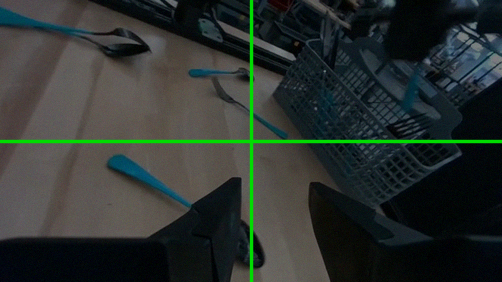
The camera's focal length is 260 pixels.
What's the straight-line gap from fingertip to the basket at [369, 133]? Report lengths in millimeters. 347 mm
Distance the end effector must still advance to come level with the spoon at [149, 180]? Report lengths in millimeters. 137 mm
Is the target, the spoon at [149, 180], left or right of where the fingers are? left
